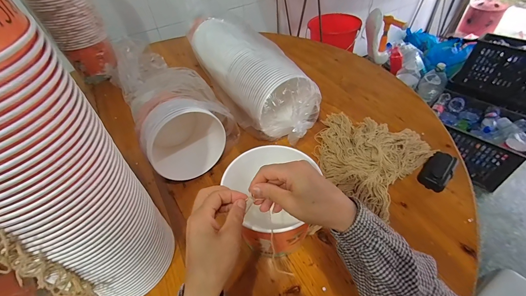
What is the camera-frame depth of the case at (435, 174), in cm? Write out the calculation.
Edge pixels: (447, 153), (427, 188)
True size parallel to the image plane ≈ 8.9 cm
Size in pixels = sqrt((447 - 427)^2 + (188 - 153)^2) = 40 px
Focal length ≈ 250 px
Distance from the camera = focal length * true size / size in pixels = 250 * 8.9 / 40 = 55.6 cm
